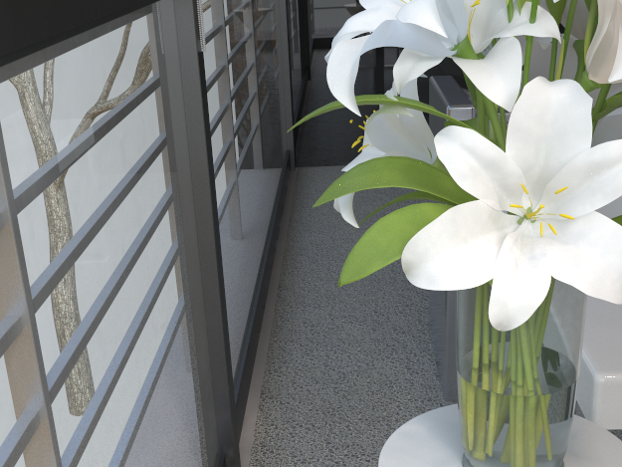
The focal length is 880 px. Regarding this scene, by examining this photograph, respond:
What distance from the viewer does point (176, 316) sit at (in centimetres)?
243

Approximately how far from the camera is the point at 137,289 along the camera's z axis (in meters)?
1.45

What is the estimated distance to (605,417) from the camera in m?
1.19

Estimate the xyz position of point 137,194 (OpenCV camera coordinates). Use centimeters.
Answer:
(-29, -6, 146)

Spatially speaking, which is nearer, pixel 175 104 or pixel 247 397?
pixel 247 397

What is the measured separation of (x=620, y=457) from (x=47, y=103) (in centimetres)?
768

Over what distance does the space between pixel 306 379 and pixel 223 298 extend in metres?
0.64

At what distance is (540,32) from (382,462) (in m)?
0.54

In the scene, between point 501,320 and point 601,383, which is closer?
point 501,320

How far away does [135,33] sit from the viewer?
1537mm

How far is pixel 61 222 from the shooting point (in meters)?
8.39

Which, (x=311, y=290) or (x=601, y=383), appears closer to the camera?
(x=601, y=383)

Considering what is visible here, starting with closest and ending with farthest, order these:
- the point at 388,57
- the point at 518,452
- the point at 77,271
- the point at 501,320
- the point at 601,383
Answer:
the point at 501,320, the point at 518,452, the point at 601,383, the point at 77,271, the point at 388,57

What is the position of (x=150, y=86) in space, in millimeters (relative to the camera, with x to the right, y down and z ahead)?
(-457, -419, 2547)

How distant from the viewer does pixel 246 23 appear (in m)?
3.79

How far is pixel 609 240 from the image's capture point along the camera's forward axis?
74 cm

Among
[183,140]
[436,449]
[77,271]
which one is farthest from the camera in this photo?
[183,140]

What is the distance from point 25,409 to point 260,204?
1.27 m

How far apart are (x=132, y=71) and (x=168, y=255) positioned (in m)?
1.02

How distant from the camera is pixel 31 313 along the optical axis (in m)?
3.19

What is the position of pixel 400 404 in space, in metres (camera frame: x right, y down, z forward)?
(0.22, 0.41, 2.11)

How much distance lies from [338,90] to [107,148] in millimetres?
826

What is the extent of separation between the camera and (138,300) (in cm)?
144
